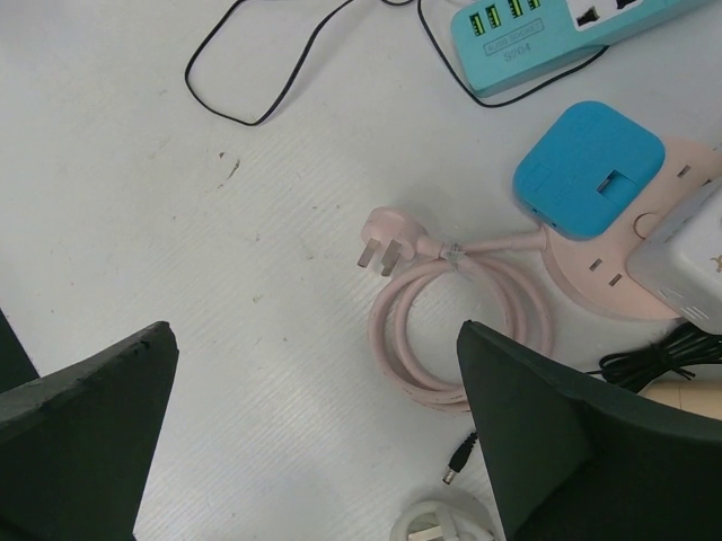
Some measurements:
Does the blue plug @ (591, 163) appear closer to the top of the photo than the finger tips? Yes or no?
Yes
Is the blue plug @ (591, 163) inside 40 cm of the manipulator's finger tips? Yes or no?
Yes
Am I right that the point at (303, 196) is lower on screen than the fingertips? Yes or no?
No
